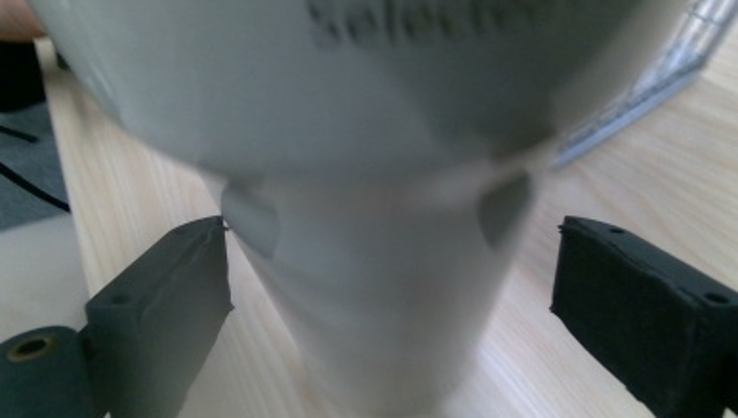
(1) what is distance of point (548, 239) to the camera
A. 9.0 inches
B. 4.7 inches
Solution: A. 9.0 inches
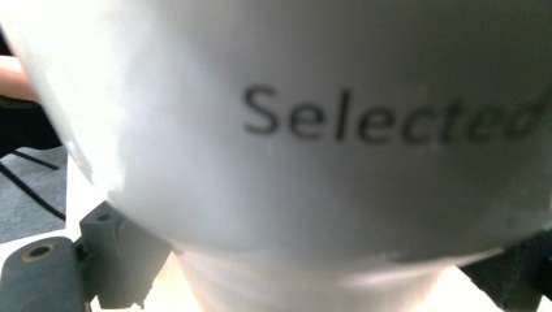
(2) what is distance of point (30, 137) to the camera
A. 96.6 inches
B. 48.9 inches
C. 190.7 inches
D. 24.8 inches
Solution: B. 48.9 inches
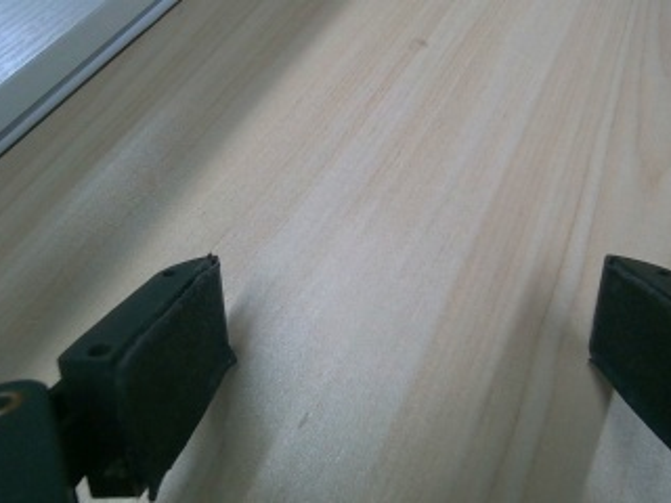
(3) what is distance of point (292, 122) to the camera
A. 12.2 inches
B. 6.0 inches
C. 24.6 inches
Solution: B. 6.0 inches
